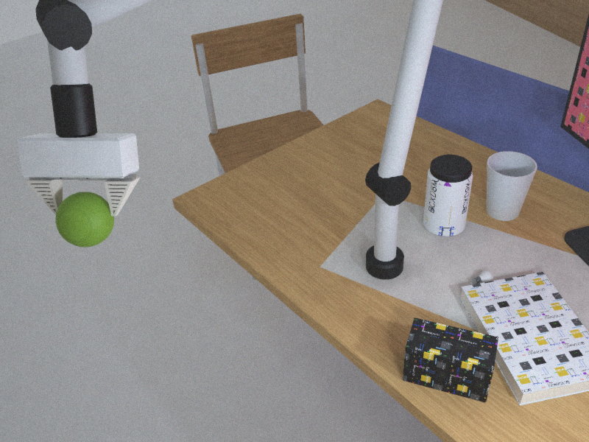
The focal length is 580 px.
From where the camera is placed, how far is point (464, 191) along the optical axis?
3.478 ft

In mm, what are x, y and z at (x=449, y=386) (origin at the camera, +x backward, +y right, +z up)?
(-849, 227, -242)

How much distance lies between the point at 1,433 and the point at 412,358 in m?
1.548

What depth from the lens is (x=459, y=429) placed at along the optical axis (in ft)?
2.671

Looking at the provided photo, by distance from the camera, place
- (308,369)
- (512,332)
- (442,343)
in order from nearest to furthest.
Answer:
(442,343) → (512,332) → (308,369)

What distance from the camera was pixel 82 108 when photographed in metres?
0.676

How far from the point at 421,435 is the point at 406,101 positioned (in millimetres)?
1214

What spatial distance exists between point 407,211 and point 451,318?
296mm

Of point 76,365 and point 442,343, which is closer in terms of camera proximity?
point 442,343

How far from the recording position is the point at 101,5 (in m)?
0.651

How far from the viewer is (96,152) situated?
67.8cm

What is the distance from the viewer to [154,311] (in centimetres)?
219.4

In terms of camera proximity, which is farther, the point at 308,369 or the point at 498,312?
the point at 308,369

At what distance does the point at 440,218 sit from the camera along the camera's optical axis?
1099 millimetres

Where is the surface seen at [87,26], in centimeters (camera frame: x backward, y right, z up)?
(-65.3, -23.3, 21.9)

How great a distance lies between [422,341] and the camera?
83.8 cm

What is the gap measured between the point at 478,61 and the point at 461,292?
717mm
